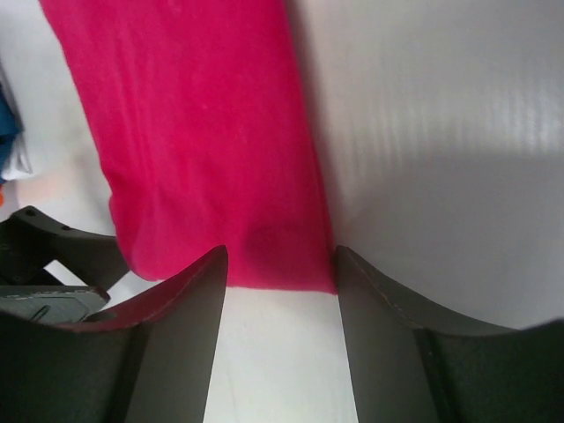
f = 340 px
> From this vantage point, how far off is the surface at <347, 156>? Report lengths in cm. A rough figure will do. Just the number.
13
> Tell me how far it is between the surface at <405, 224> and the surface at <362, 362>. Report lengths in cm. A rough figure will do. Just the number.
5
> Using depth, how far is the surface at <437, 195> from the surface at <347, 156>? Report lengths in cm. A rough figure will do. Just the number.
4
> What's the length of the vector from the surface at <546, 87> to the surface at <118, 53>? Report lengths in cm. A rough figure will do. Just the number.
22
